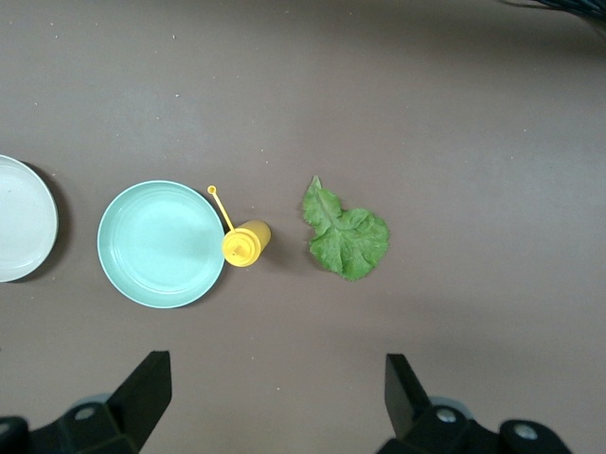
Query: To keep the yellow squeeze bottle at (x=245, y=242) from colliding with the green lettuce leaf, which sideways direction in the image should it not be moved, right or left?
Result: right
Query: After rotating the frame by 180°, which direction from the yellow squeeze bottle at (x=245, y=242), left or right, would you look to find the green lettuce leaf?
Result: left
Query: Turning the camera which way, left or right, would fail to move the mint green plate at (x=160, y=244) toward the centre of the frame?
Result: right
